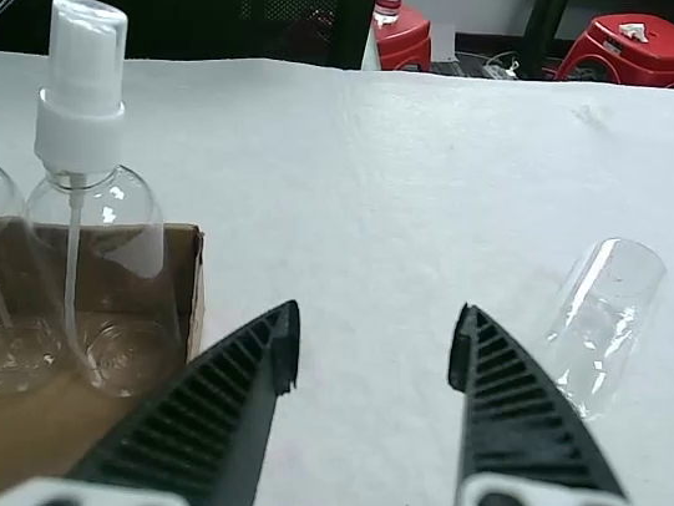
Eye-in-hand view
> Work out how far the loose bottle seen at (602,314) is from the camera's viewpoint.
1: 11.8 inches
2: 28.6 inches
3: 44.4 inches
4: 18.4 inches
1
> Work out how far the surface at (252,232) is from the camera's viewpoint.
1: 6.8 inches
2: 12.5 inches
2
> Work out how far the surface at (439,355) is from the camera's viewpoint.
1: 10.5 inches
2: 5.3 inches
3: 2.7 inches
1
